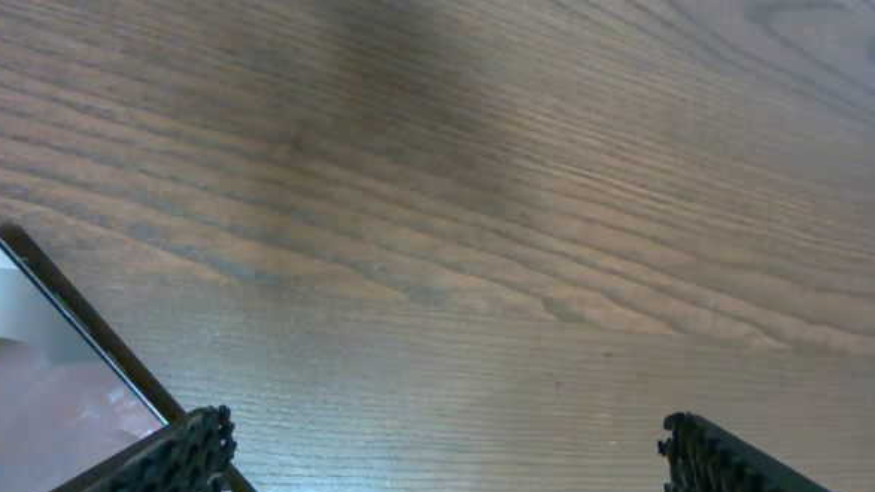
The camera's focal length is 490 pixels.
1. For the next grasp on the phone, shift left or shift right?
Should be left.
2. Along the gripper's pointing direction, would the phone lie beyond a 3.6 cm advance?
yes
